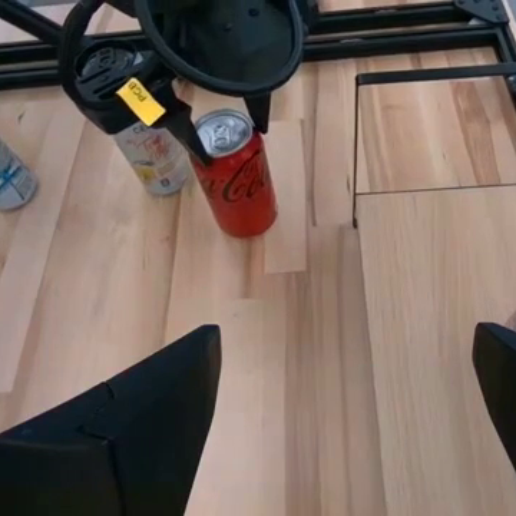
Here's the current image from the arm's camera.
For a robot that picked up the red cola can near 234,179, which way would it carry it to reach the silver can near 155,152, left or right in the frame?
Answer: left
Does the red cola can near 234,179 measure under 0.03 m across? True or false?
Answer: false
